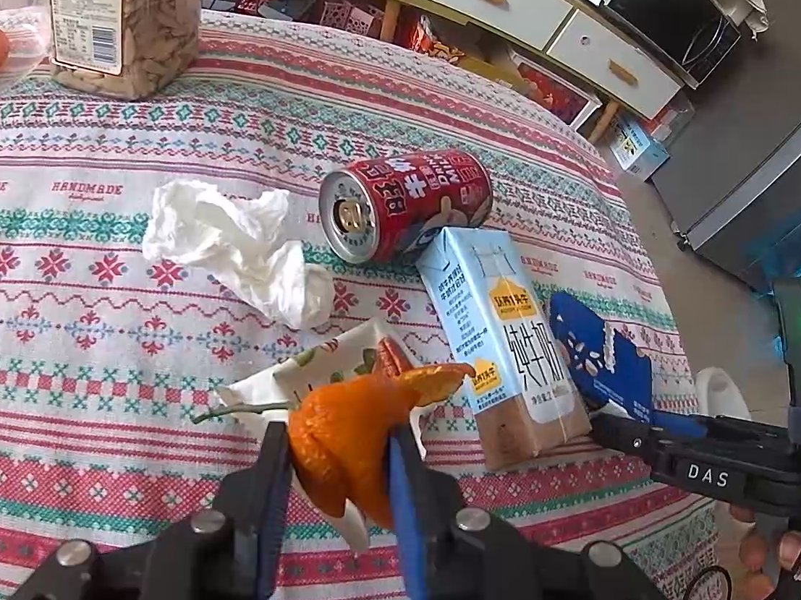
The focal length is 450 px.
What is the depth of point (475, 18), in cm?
84.7
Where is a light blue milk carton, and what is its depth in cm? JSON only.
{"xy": [503, 340], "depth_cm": 19.0}
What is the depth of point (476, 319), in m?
0.20
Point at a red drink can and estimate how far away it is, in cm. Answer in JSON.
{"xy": [405, 203], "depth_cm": 19.9}
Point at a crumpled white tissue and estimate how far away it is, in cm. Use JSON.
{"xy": [242, 246], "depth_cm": 17.3}
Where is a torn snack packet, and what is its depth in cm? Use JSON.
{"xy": [329, 362], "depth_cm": 18.4}
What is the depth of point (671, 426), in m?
0.21
